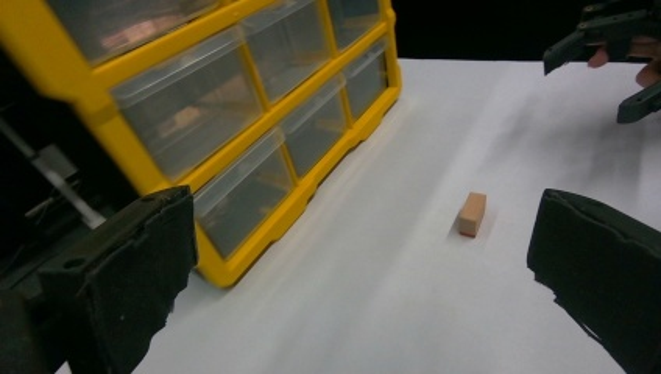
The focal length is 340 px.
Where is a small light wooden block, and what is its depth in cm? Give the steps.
Position in the image: (471, 214)
Endpoints: (465, 233), (478, 193)
Span in pixels = sqrt((478 - 465)^2 + (233 - 193)^2) = 42 px
Actual span: about 3.9 cm
Distance = focal length * actual span / span in pixels = 340 * 3.9 / 42 = 31.6 cm
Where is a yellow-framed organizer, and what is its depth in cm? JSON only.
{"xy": [74, 81], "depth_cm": 19.0}
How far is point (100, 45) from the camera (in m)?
0.204
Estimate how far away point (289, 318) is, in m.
0.289
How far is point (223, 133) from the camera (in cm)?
28.7
